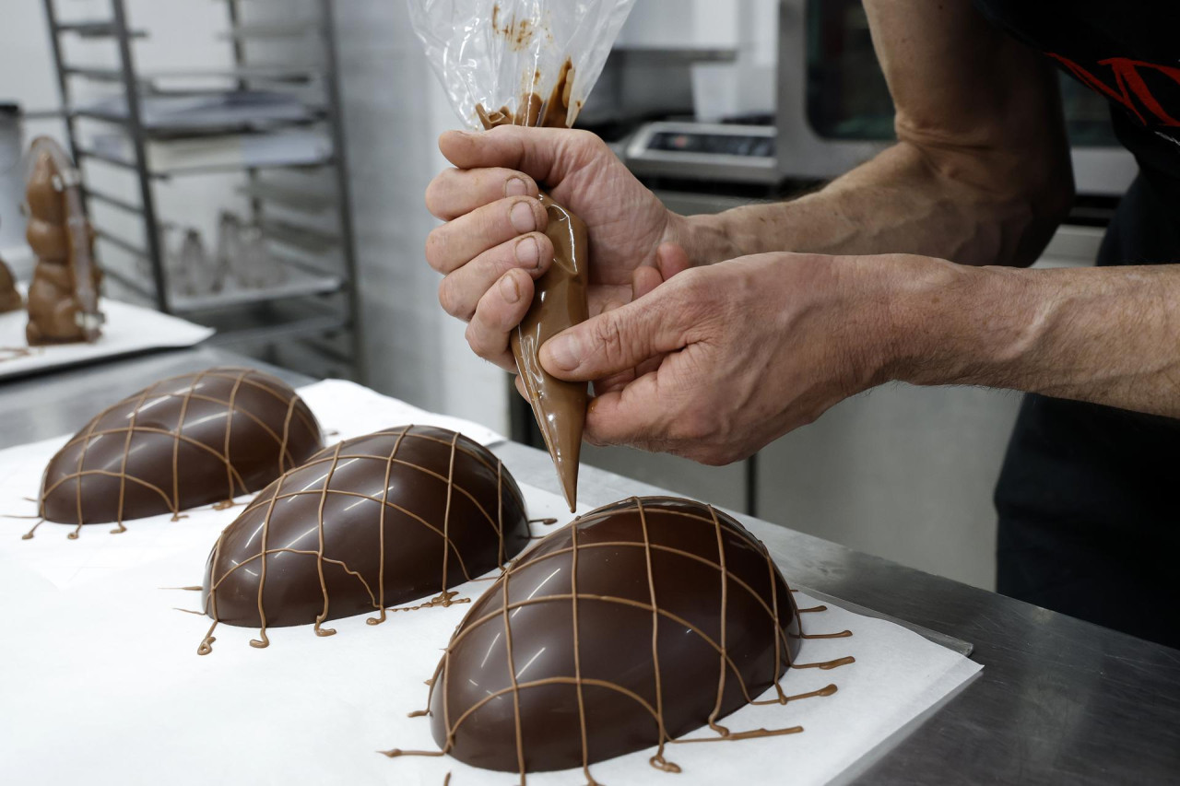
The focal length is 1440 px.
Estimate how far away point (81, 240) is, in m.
1.35
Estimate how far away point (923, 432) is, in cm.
145.1
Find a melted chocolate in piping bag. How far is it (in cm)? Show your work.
Pixel: (555, 305)
Edges: (561, 67), (572, 510)
Size in pixels = sqrt((572 - 561)**2 + (510 - 67)**2) = 443 px
Physical size ~ 24.8 cm
Distance = focal length * physical size / size in pixels = 1440 * 24.8 / 443 = 80.6 cm
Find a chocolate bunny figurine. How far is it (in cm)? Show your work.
Pixel: (60, 252)
Edges: (51, 139), (67, 343)
Size in pixels = sqrt((67 - 51)**2 + (343 - 139)**2) = 205 px
Physical size ~ 19.2 cm
Distance = focal length * physical size / size in pixels = 1440 * 19.2 / 205 = 134.9 cm
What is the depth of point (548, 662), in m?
0.74
